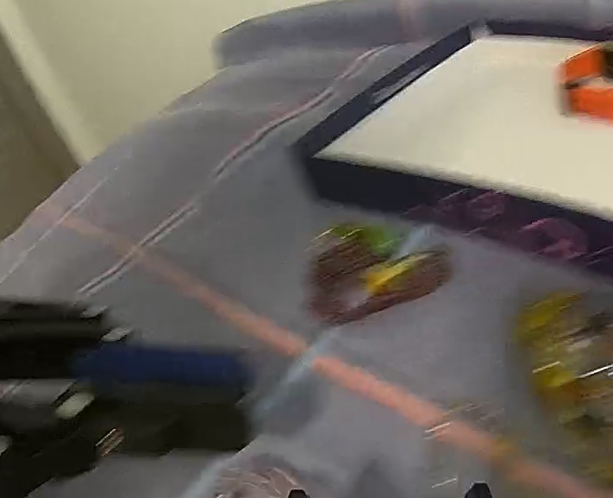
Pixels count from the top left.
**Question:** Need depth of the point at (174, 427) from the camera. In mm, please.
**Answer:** 130

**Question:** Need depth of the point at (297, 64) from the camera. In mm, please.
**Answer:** 490

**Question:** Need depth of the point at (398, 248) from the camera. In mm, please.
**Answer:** 222

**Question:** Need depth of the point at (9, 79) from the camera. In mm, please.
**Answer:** 1228

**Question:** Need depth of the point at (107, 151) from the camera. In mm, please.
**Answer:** 522

